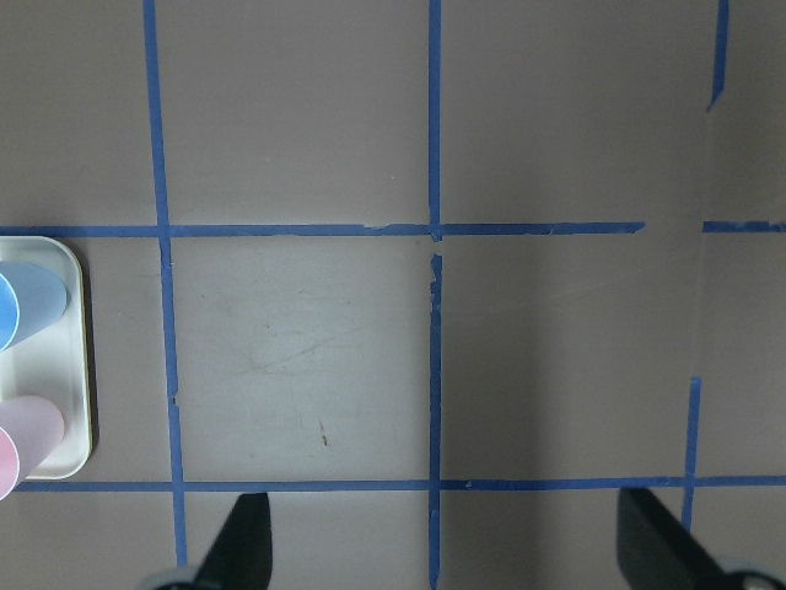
I can touch the light blue cup with my fingertips by moving 30.0 centimetres left, 2.4 centimetres up and 28.9 centimetres forward.
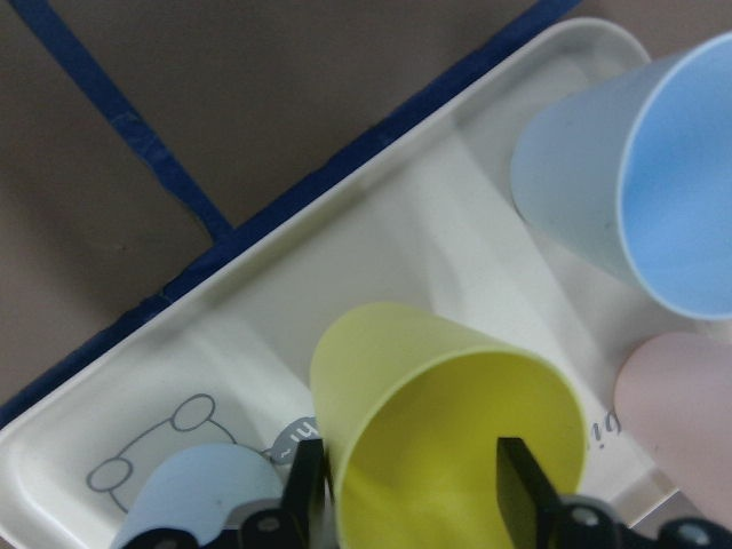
I can touch the light blue cup at pixel x=621, y=166 with my fingertips by moving 5.0 centimetres right, 8.8 centimetres up and 1.8 centimetres back.
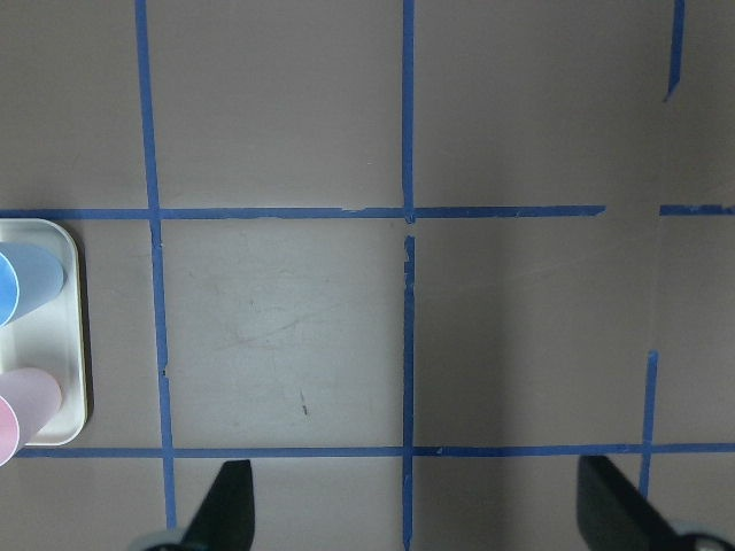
I can touch the light blue cup with my fingertips by moving 29.9 centimetres left, 2.7 centimetres up and 28.8 centimetres forward.
